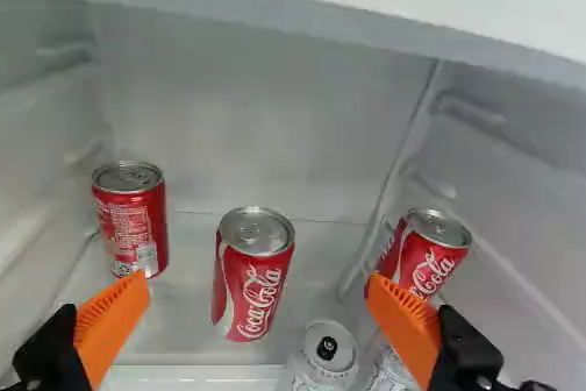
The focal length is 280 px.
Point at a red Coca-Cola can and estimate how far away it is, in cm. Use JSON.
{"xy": [254, 234], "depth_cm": 19.3}
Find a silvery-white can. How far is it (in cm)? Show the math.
Position in the image: (321, 370)
Edge pixels: (289, 358), (347, 387)
Apparent span = √((347 - 289)² + (387 - 358)²) = 65 px
Actual span ≈ 5.6 cm
Distance = focal length × actual span / apparent span = 280 × 5.6 / 65 = 24.1 cm
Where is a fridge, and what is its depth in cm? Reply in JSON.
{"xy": [336, 77], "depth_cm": 31.7}
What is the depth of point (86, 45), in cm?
26.5
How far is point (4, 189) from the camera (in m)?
0.175
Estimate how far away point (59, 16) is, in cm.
21.9
